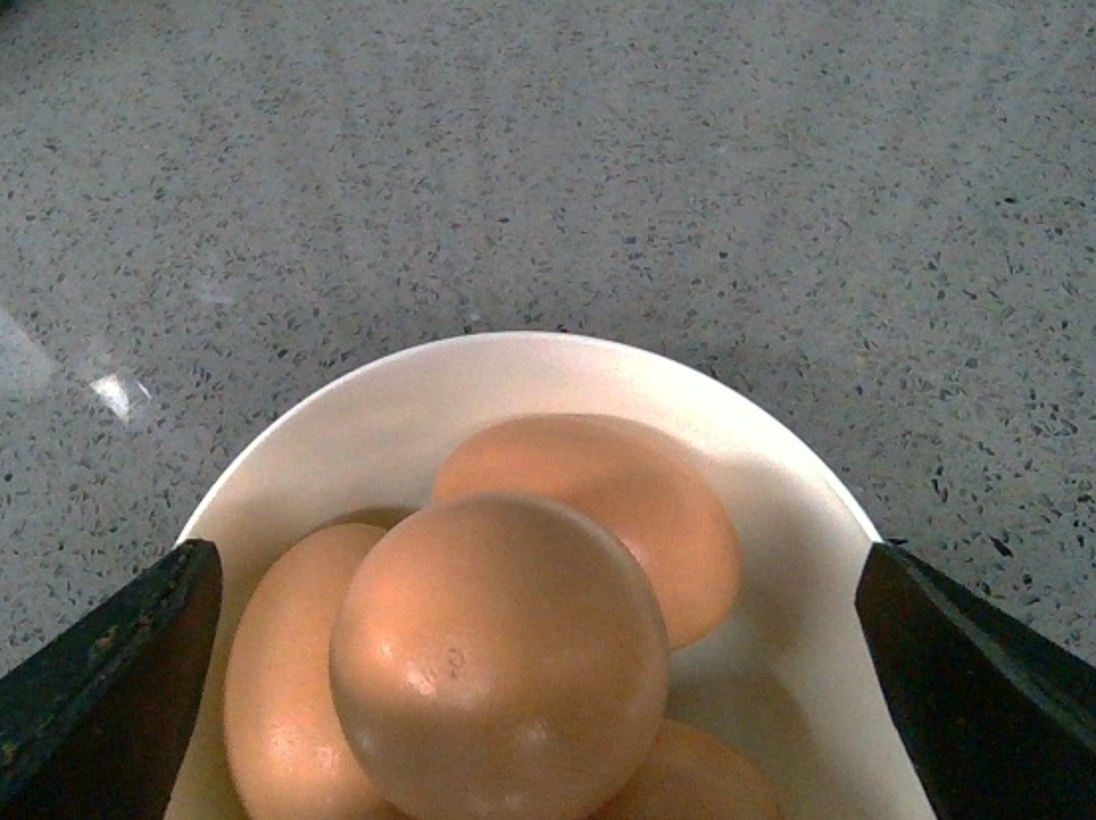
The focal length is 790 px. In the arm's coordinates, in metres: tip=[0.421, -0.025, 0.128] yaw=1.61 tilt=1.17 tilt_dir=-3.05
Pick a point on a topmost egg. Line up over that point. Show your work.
Topmost egg: pixel (502, 688)
Going straight down, the gripper lands at: (524, 567)
Error right in the image ≈ -0.002 m
Error up in the image ≈ -0.018 m
Image right, in the arm's axes = (cos(yaw), sin(yaw)) = (cos(1.61), sin(1.61)) = (-0.039, 0.999)
Image up, in the arm's axes = (-sin(yaw), cos(yaw)) = (-0.999, -0.039)
Move = error right × image right + error up × image up = -0.002 × (-0.039, 0.999) + (-0.018) × (-0.999, -0.039) = (0.018, -0.001) m
New position = tip + move = (0.421, -0.025) + (0.018, -0.001) = (0.439, -0.026) m
Length of the move = √(0.018² + (-0.001)²) = 0.018 m
Lined up before moving (within 0.02 m)? 0.018 < 0.02, so yes
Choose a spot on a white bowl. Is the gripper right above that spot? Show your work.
White bowl: pixel (777, 480)
Going straight down, the gripper lands at: (524, 567)
Error right in the image ≈ 0.041 m
Error up in the image ≈ 0.022 m
Image right, in the arm's axes = (cos(yaw), sin(yaw)) = (cos(1.61), sin(1.61)) = (-0.039, 0.999)
Image up, in the arm's axes = (-sin(yaw), cos(yaw)) = (-0.999, -0.039)
Move = error right × image right + error up × image up = 0.041 × (-0.039, 0.999) + 0.022 × (-0.999, -0.039) = (-0.024, 0.040) m
New position = tip + move = (0.421, -0.025) + (-0.024, 0.040) = (0.397, 0.015) m
Length of the move = √((-0.024)² + 0.040²) = 0.047 m
Lined up (within 0.02 m)? 0.047 ≥ 0.02, so no
